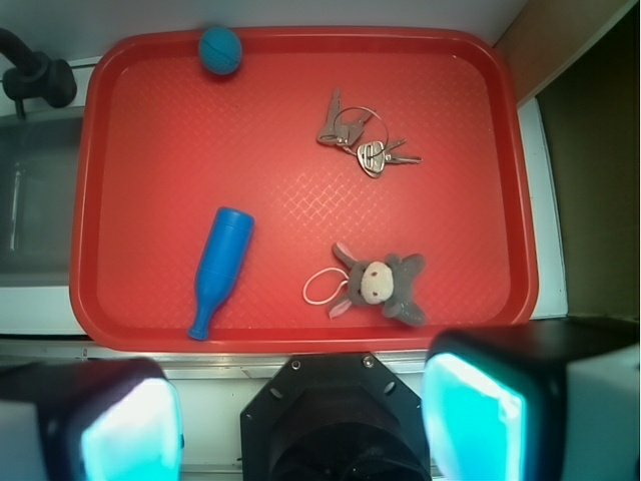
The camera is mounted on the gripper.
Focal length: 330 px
How far into the scene is pixel x=345, y=353, counting from the camera in meters? Answer in JSON. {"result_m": 0.272}
Pixel x=63, y=106 or the blue bottle at x=221, y=268: which one is farther away from the camera? Answer in JSON. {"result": "pixel x=63, y=106"}
Estimate the distance from the camera to the teal knitted ball at x=221, y=49. Give it in meters. Answer in JSON. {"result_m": 0.295}
